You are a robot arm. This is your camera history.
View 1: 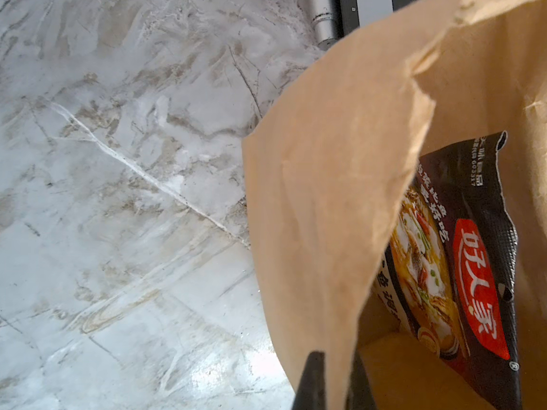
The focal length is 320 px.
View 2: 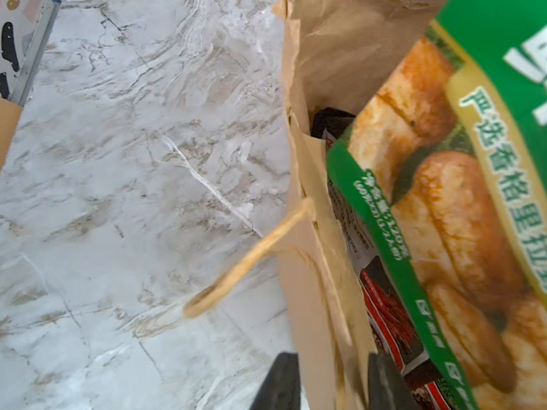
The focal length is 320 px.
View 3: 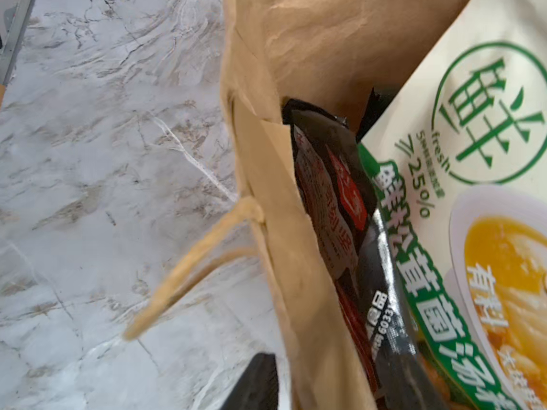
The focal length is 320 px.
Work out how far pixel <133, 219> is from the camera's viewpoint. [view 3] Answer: 36.2 centimetres
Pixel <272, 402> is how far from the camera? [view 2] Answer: 7.4 centimetres
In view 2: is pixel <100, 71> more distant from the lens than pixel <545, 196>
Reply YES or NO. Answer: YES
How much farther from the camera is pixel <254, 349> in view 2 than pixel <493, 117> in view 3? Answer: 25.8 centimetres
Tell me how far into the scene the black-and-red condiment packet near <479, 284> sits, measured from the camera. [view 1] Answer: 13.0 centimetres
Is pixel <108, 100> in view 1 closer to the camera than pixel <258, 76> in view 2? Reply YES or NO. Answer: YES
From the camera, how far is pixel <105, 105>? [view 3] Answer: 39.5 centimetres
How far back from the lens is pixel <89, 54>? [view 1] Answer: 35.4 centimetres
